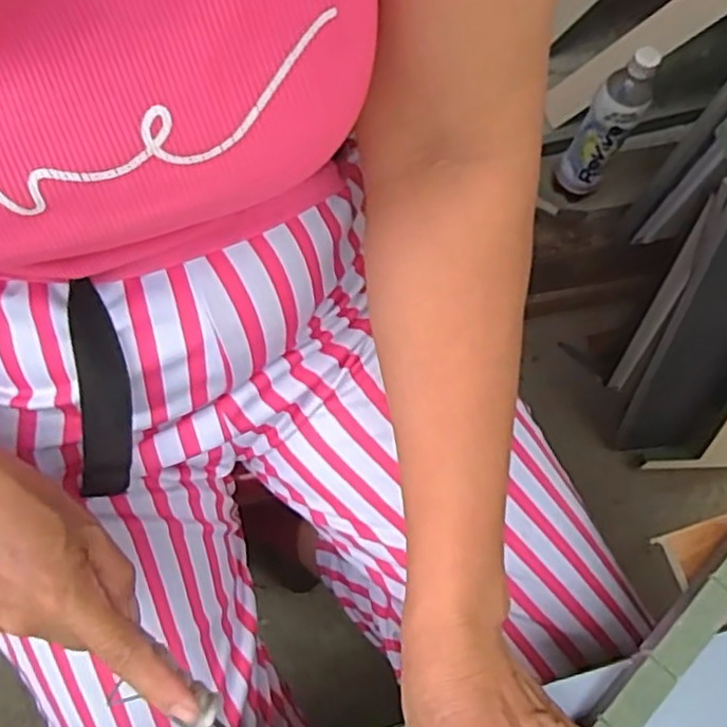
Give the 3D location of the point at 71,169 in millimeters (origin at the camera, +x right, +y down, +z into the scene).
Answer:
(-87, -55, 213)

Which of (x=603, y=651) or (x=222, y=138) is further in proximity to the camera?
(x=603, y=651)

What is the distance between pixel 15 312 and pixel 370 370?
0.637ft

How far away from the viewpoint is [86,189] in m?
0.219

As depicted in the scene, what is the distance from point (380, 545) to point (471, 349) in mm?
176

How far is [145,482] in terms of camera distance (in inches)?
15.58

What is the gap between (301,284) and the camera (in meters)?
0.354

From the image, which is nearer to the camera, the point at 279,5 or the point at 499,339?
the point at 279,5

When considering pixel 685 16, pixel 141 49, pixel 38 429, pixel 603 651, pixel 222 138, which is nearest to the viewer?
pixel 141 49

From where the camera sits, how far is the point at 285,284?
34.6 cm

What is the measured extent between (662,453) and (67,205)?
0.911 meters

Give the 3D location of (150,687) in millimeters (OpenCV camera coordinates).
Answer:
(-93, 141, 287)

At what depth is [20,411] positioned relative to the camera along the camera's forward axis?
1.116 feet

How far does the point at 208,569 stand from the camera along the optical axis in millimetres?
419

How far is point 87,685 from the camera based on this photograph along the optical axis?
37.1cm

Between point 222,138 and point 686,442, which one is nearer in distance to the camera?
point 222,138

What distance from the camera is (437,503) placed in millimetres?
316

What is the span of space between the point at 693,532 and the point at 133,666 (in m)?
0.292

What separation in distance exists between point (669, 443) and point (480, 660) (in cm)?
74.9

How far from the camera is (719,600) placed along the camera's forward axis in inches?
13.63

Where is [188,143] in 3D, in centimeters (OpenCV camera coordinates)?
(-5.3, -6.4, 22.0)

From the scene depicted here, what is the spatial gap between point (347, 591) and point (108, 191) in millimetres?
412

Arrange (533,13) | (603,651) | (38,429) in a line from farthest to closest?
(603,651), (38,429), (533,13)
